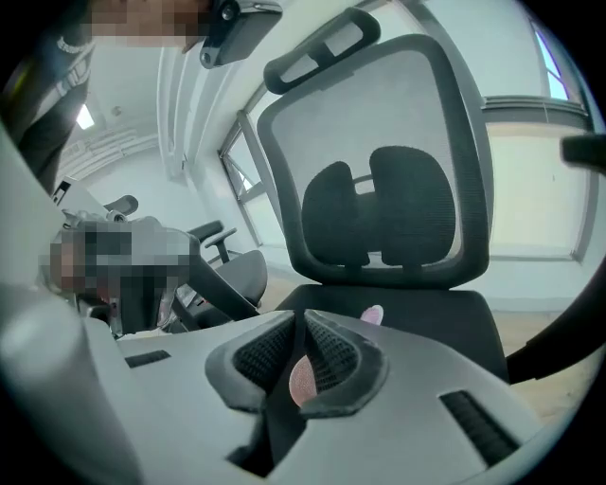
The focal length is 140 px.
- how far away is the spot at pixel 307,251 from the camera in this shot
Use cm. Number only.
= 39
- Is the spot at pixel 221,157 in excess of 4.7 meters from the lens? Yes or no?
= no
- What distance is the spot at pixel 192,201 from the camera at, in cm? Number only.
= 236
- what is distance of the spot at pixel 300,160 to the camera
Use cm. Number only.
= 35
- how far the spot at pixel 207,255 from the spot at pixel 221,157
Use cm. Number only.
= 186
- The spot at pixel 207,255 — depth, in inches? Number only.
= 102
